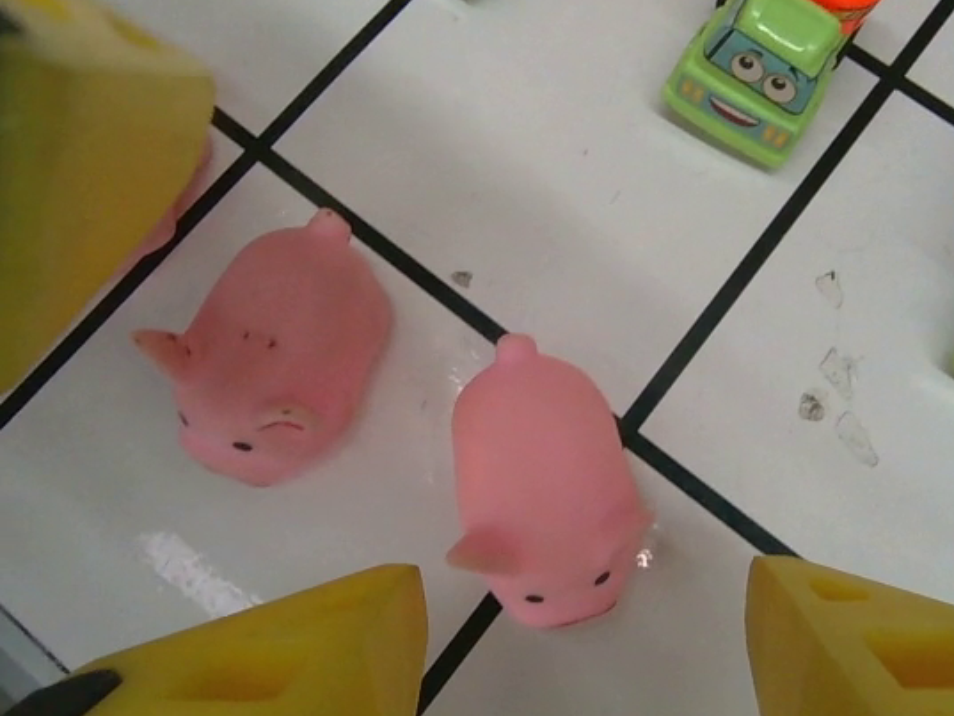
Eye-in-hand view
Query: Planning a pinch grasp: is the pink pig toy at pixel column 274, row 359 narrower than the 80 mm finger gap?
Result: yes
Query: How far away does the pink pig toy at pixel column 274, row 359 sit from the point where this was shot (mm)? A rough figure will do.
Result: The depth is 117 mm.
